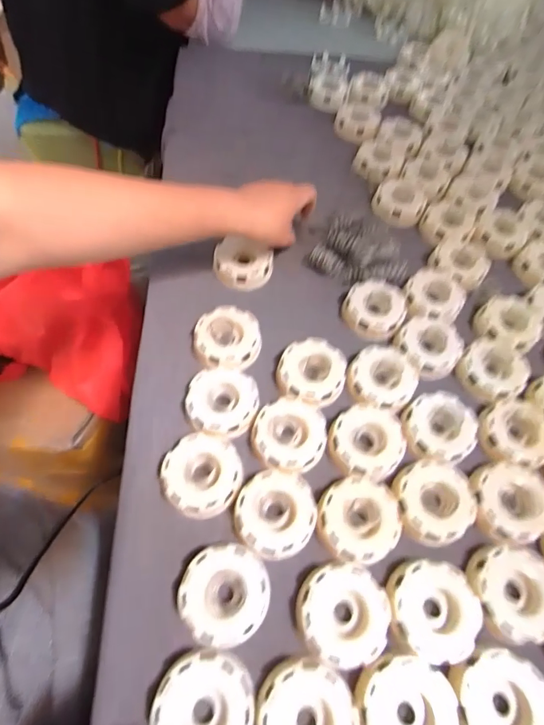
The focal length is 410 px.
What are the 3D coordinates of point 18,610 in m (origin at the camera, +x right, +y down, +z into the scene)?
(-0.227, 0.223, 0.366)

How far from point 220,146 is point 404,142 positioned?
0.875 feet

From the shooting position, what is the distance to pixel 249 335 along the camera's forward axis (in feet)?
1.344

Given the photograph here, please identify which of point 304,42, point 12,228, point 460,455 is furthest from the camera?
point 304,42

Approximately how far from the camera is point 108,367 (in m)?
0.683

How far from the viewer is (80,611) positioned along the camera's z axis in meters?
0.375

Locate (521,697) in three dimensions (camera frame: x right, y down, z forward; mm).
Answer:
(177, 237, 289)

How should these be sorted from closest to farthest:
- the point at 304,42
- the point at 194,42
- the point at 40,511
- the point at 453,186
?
the point at 40,511 → the point at 453,186 → the point at 194,42 → the point at 304,42

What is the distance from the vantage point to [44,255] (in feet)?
1.022

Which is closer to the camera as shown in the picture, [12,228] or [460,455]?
[12,228]

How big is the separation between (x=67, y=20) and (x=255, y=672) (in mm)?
1155

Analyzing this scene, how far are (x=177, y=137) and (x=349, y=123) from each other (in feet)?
0.832

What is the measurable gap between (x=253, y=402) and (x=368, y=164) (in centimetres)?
40.4

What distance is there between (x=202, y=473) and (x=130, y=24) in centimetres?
96.2

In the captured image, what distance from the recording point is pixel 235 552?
31.0 centimetres

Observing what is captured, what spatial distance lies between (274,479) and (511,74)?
84.2 cm

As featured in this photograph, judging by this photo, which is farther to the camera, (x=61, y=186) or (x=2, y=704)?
(x=2, y=704)

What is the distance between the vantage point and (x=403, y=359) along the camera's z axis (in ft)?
1.349

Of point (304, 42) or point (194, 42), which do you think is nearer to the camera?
point (194, 42)

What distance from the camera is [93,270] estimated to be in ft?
2.033

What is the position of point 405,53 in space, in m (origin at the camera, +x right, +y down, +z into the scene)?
(0.246, -0.570, 0.752)

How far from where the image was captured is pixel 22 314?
673mm

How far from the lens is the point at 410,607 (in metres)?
0.309
